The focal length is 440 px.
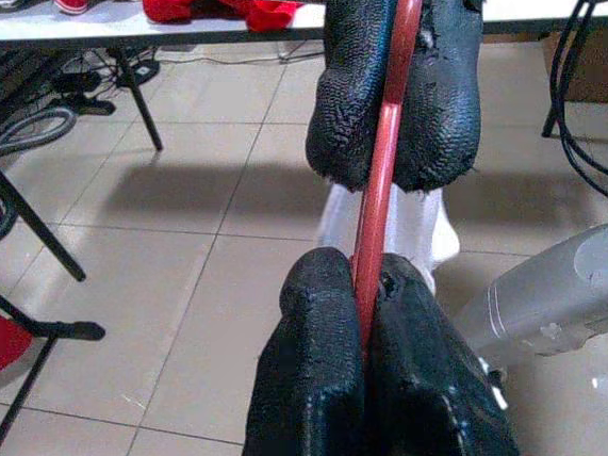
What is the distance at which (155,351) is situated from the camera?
1.007 m

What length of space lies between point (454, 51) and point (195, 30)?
57.8cm

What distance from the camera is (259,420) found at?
0.061m

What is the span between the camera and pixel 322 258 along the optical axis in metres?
0.079

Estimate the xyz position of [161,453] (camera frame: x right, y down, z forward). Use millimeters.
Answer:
(-287, 454, 871)

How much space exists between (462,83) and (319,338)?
5.9cm

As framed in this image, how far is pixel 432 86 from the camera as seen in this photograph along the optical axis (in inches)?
3.40

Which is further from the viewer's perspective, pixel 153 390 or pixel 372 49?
pixel 153 390

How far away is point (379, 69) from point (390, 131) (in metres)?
0.014

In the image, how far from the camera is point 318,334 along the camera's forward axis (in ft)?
0.208

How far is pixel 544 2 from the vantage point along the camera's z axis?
0.504 meters

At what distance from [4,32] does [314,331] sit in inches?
31.12

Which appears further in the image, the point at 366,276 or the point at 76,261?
the point at 76,261

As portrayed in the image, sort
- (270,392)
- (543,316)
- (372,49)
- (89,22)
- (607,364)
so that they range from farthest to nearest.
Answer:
(607,364) → (89,22) → (543,316) → (372,49) → (270,392)

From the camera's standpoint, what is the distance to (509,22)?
0.524m

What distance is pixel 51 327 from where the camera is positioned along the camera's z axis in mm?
1035

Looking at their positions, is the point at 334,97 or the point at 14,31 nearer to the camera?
the point at 334,97

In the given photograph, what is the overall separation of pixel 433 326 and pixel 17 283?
4.446ft

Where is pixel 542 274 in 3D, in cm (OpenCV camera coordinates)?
(22.6, 4.4, 40.4)

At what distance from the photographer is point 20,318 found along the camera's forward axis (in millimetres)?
1008

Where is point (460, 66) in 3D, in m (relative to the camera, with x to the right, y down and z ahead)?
(0.032, -0.033, 0.089)

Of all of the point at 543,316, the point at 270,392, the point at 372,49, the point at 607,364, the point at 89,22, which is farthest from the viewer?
the point at 607,364
